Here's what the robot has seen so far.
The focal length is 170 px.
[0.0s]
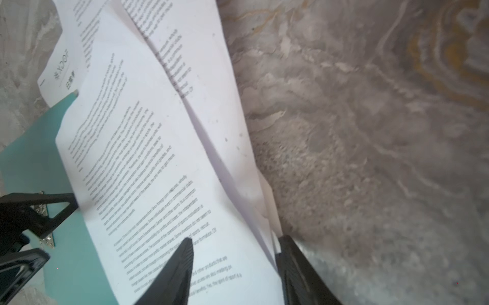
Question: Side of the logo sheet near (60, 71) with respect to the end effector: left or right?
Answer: left

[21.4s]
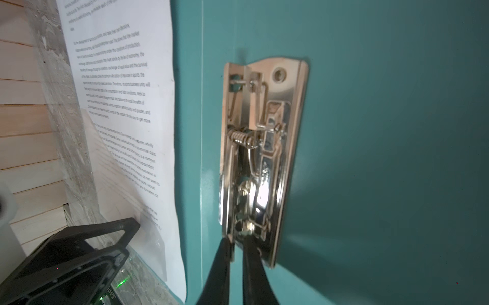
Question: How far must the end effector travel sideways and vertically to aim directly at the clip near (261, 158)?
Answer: right: 1.5 cm, then up: 4.9 cm

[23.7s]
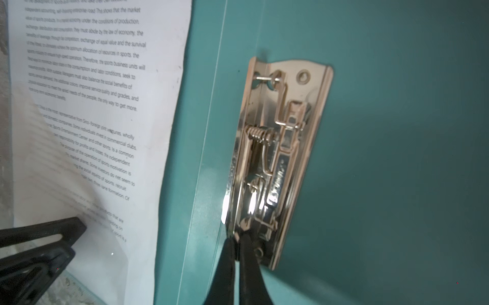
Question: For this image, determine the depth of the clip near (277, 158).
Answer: around 7.7 cm

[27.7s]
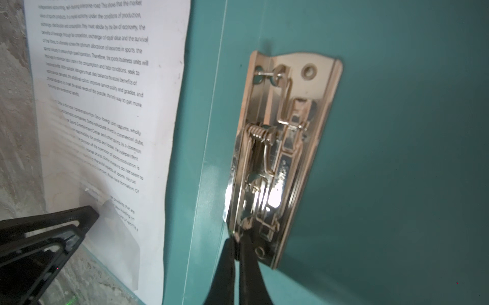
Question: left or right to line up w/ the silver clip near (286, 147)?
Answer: right

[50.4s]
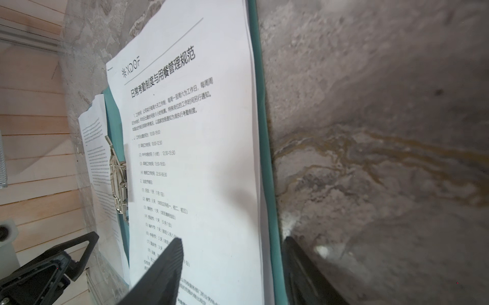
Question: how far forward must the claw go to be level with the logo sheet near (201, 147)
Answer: around 5.4 cm

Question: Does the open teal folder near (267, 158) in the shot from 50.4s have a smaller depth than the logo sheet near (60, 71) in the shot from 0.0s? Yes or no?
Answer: yes

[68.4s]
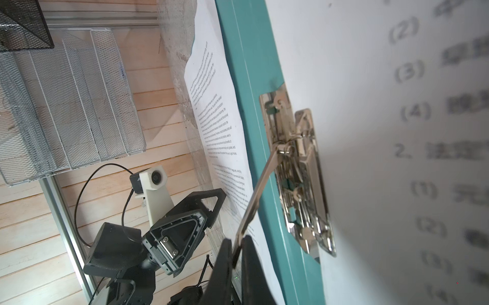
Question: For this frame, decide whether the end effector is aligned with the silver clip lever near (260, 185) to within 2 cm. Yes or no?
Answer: no

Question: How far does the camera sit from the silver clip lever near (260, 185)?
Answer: around 9.8 cm

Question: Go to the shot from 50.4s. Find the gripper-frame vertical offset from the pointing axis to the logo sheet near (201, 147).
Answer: up: 3.1 cm

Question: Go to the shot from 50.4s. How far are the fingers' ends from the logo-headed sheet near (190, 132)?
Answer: around 8.2 cm

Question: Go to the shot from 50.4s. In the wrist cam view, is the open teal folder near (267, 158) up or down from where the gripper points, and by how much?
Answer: up: 4.0 cm

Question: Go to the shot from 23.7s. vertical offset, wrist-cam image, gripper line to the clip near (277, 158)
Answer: up: 4.9 cm

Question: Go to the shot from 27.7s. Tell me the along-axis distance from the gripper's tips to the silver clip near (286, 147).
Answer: around 0.7 cm

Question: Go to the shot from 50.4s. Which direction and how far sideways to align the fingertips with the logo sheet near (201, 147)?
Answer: left: 2.2 cm

